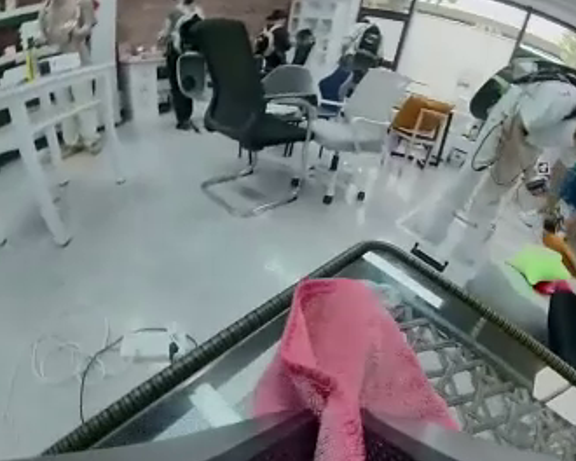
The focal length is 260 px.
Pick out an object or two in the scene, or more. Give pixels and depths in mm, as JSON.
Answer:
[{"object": "cloth", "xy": [342, 355], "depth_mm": 106}]

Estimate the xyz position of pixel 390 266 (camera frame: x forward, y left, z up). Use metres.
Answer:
(0.292, -0.120, -0.040)

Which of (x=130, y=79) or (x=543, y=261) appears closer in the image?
(x=543, y=261)

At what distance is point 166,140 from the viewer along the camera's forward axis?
261.4cm

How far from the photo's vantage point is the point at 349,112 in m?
1.83

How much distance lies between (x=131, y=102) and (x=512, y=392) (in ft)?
13.16

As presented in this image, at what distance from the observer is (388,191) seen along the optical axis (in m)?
2.11

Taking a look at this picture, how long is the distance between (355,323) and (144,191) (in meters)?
1.96

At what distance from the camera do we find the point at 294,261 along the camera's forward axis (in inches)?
50.66

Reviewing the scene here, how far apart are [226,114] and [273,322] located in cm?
146.4

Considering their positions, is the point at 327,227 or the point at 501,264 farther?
the point at 327,227

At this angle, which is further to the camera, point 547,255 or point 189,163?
point 189,163

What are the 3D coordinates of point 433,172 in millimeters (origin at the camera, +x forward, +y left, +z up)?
(2796, -1665, 743)

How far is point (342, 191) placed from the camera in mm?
1979

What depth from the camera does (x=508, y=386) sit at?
169 millimetres

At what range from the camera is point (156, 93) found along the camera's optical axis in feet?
10.80

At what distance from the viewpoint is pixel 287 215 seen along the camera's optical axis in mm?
1622

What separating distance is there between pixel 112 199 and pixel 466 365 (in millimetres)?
2010
